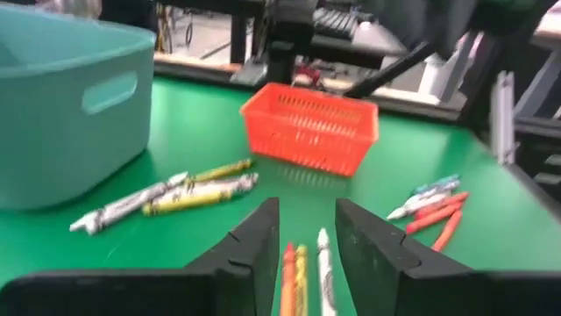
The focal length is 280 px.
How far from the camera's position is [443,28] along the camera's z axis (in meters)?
0.16

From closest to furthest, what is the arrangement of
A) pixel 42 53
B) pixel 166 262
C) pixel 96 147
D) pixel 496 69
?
pixel 166 262 < pixel 96 147 < pixel 42 53 < pixel 496 69

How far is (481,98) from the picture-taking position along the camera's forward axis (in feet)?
1.55

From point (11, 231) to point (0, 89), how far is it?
0.11m

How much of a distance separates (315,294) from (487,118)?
45.5 cm

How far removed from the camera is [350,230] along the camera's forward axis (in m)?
0.09

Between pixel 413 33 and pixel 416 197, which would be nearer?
pixel 413 33

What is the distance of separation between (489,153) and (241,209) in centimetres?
40.1

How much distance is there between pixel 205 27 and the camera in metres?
3.77

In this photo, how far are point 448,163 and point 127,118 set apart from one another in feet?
1.30

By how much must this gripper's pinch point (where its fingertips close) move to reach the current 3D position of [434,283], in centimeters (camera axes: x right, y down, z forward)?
(1.6, 0.2, -6.1)

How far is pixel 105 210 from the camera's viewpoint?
0.23m

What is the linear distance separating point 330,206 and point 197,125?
0.22 m

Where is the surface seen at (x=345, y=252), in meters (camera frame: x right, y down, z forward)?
(0.020, 0.030, 0.092)

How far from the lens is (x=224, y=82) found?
52.5cm

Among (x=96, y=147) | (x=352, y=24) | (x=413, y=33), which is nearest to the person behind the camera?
(x=413, y=33)

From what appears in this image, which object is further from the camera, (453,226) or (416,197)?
(416,197)

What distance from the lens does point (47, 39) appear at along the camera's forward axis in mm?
326

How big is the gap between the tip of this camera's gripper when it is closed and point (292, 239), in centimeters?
14.0

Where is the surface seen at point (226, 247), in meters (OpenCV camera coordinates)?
(-0.013, 0.020, 0.067)

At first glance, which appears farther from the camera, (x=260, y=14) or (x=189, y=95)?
(x=260, y=14)

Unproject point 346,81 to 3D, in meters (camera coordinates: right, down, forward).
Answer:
(0.144, -0.180, 0.645)

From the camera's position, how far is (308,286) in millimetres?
204

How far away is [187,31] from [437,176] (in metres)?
3.81

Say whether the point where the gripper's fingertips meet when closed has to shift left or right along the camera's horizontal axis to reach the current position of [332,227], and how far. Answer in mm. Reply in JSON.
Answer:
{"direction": "right", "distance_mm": 35}

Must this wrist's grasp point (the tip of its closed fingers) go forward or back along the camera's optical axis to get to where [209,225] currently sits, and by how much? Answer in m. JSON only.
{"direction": "forward", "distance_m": 0.132}

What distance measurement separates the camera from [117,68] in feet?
0.75
